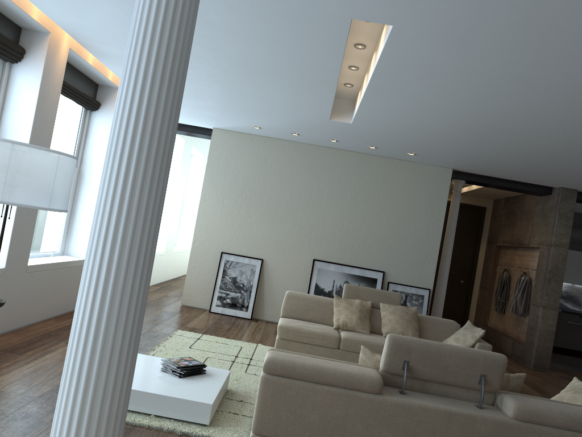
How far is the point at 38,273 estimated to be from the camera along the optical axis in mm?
5504

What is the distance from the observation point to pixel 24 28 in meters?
4.91

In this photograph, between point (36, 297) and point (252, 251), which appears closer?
point (36, 297)

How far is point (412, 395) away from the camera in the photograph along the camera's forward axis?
3.24m

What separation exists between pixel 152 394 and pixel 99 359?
259 cm

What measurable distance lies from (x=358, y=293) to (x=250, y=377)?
2305mm

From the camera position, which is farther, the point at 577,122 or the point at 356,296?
the point at 356,296

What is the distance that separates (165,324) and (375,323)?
280cm

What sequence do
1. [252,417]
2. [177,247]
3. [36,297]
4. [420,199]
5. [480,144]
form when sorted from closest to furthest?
[252,417], [36,297], [480,144], [420,199], [177,247]

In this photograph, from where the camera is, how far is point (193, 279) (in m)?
8.33

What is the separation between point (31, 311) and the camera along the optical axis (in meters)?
5.49

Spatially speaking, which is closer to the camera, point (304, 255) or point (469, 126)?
point (469, 126)

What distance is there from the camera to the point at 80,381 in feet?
4.04

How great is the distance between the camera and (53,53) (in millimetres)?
5040

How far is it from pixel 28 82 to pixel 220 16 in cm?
231

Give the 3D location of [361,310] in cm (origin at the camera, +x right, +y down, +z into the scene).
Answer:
(92, 119, 653)

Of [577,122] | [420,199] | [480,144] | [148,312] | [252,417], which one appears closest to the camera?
[252,417]

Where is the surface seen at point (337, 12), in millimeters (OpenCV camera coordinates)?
(311, -1385, 3389)

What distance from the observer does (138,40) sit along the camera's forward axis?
1269 millimetres

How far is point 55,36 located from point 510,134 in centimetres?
492

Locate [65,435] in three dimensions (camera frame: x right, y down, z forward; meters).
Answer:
(-0.55, 0.53, 1.22)

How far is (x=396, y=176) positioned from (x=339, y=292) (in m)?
2.13

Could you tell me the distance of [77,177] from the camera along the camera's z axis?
22.1 feet
